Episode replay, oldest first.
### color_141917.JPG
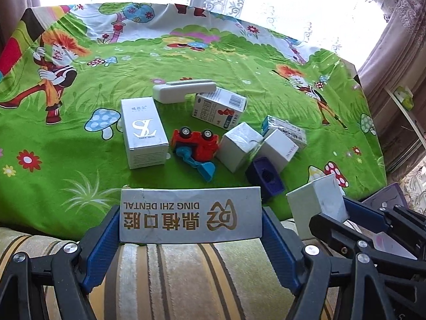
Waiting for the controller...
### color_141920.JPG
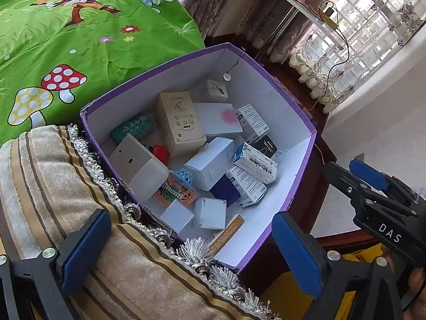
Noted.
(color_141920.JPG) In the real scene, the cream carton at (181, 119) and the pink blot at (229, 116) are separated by 10.6 cm, point to point.
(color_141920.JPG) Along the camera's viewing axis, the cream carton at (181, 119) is 30.3 cm out.
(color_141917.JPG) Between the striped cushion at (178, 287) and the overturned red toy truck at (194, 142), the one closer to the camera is the striped cushion.
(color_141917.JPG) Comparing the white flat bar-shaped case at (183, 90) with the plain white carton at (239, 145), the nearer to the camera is the plain white carton.
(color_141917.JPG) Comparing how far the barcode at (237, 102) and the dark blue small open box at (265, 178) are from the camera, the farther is the barcode.
